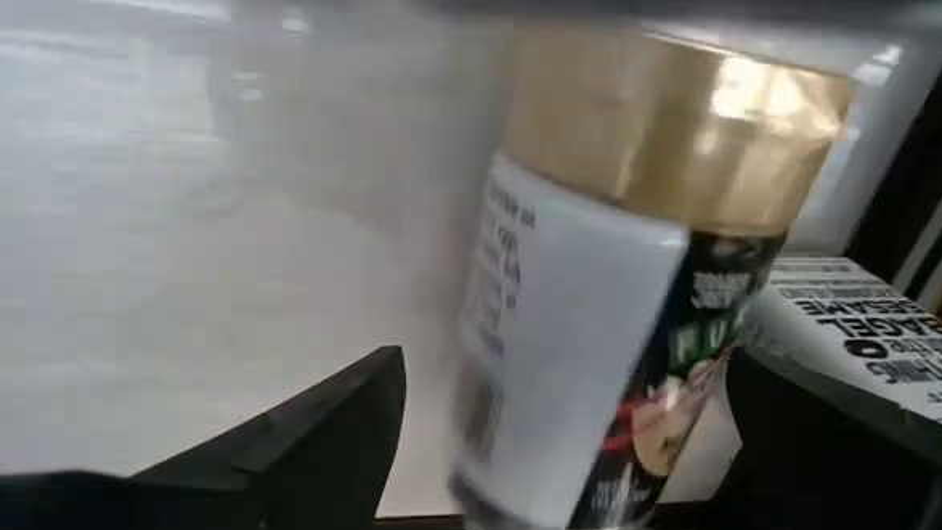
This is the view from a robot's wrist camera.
<question>Cutting the photo along a vertical line between the flat white label seen at (880, 344) and the gold-capped spice jar seen at (617, 293), which half, left or right, would the gold-capped spice jar seen at (617, 293) end up in?
[a] left
[b] right</question>
<answer>[a] left</answer>
<question>Is pulling the flat white label seen at (880, 344) to the right in the photo a way to move it away from the gold-capped spice jar seen at (617, 293)?
[a] yes
[b] no</question>
<answer>[a] yes</answer>
